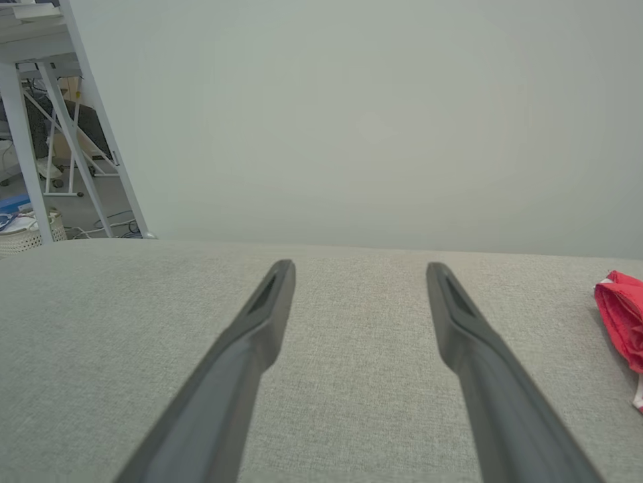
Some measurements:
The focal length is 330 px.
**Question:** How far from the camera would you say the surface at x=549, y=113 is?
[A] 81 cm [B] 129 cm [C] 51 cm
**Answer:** [C] 51 cm

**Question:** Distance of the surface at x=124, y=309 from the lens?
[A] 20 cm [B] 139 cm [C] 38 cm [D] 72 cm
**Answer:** [C] 38 cm

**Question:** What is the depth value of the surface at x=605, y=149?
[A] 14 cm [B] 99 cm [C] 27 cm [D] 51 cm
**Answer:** [D] 51 cm

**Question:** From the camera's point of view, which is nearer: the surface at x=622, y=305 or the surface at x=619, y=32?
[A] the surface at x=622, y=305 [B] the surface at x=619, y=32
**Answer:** [A] the surface at x=622, y=305

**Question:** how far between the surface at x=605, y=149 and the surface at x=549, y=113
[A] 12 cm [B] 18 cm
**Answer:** [A] 12 cm

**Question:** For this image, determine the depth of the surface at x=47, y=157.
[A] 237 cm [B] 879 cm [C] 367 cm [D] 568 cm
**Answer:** [A] 237 cm

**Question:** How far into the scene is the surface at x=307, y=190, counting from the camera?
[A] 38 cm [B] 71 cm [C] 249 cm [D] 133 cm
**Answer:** [B] 71 cm

